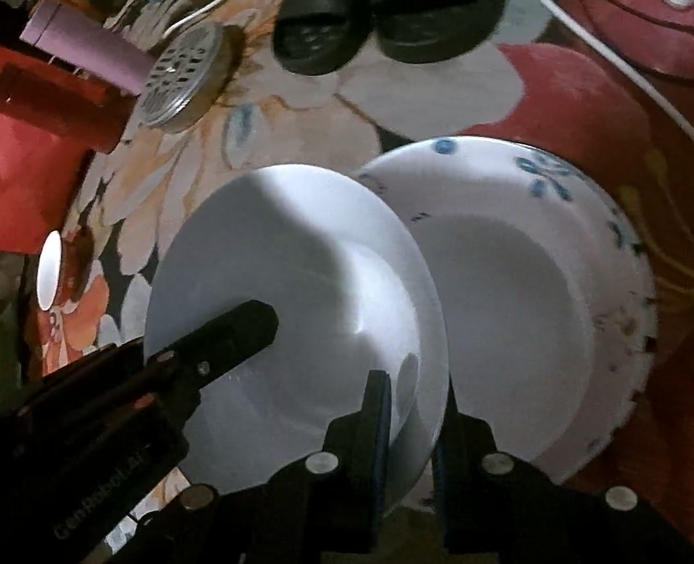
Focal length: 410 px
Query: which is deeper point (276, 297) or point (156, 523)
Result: point (276, 297)
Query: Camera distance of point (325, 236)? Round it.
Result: roughly 14 cm
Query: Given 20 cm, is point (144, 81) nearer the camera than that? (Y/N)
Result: N
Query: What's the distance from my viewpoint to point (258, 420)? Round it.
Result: roughly 15 cm
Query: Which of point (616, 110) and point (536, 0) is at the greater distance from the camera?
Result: point (536, 0)
